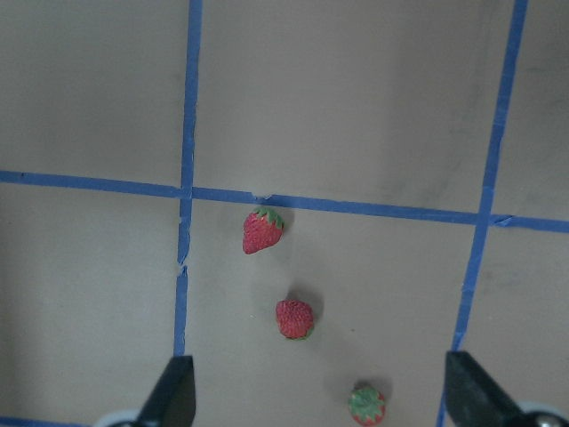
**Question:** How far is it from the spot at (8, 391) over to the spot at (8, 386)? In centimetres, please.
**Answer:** 0.6 cm

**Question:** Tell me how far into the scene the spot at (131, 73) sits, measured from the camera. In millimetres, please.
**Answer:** 321 mm

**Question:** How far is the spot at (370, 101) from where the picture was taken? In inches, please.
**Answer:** 12.6 in

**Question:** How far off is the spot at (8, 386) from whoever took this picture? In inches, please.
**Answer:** 15.0 in

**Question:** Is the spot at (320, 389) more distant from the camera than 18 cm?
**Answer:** Yes

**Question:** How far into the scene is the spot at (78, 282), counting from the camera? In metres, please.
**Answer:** 0.358 m

